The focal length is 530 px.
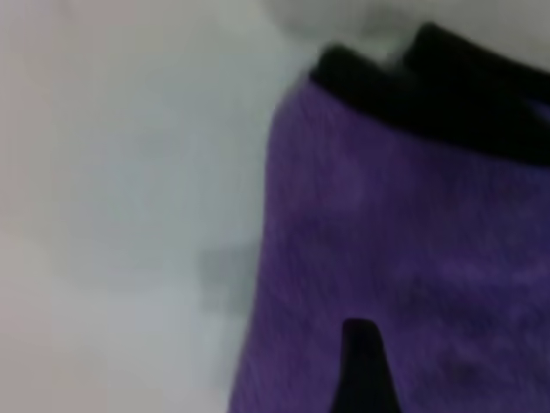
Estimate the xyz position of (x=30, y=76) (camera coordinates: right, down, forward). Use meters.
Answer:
(-0.067, -0.036, 0.147)

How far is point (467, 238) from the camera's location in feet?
0.480

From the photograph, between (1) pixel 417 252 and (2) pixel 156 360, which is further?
(2) pixel 156 360

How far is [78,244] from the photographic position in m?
0.161

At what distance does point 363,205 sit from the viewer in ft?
0.473

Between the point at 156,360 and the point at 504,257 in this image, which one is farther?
the point at 156,360

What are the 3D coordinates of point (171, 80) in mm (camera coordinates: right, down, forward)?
(-28, -35, 147)

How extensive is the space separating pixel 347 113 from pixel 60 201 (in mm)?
87

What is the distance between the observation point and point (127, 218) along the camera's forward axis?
159 millimetres

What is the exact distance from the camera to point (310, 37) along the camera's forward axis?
14.3cm

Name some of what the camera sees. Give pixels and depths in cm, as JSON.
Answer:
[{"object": "rag", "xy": [415, 243], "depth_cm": 14.7}]

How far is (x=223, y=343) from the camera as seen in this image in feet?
0.563

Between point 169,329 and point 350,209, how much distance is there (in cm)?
7.1

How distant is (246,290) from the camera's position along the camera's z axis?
166 millimetres

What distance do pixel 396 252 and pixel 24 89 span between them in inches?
4.43

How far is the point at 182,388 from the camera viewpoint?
177mm

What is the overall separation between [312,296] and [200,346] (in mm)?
45
